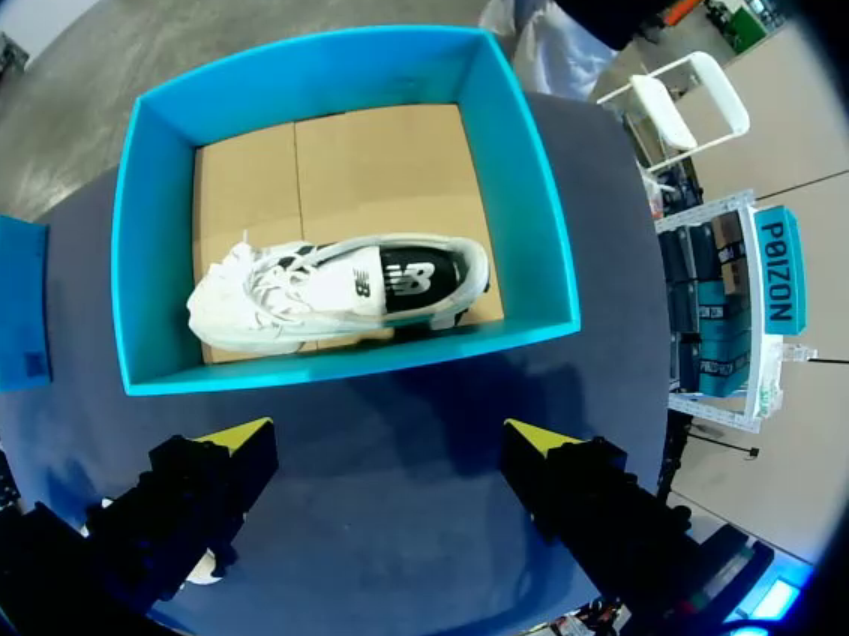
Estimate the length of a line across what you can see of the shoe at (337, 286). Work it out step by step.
Real span: about 7.4 cm
Edge pixels: (335, 244), (341, 338)
Apparent span = sqrt((341 - 335)^2 + (338 - 244)^2) = 94 px
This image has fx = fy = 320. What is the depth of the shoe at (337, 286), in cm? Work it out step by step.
Depth = focal length * real span / apparent span = 320 * 7.4 / 94 = 25.2 cm
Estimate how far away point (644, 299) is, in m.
0.360
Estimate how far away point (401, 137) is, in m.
0.342
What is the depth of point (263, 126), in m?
0.328
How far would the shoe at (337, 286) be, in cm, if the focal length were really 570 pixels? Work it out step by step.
Depth = focal length * real span / apparent span = 570 * 7.4 / 94 = 44.9 cm
